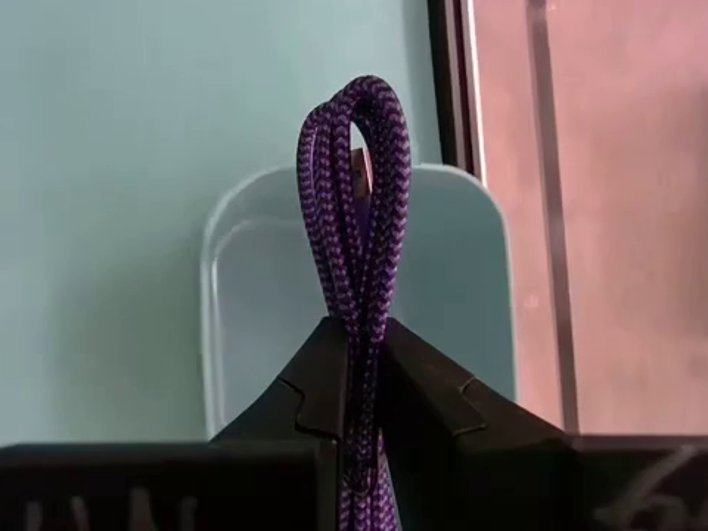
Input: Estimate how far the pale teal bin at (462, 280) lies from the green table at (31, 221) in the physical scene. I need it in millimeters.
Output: 209 millimeters
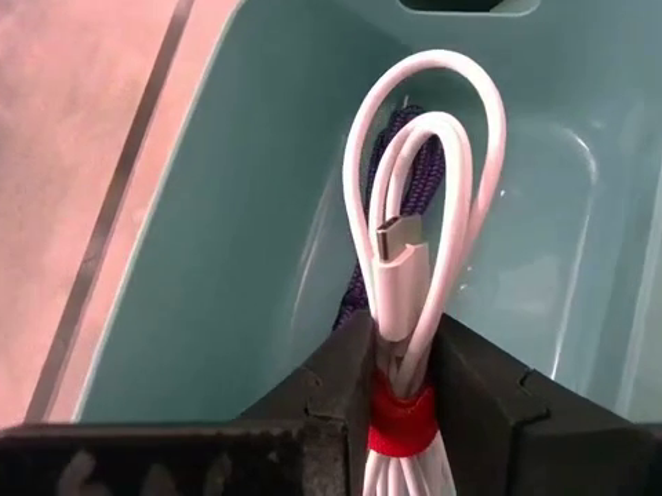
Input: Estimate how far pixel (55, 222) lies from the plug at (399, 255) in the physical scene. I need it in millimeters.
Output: 1698 millimeters
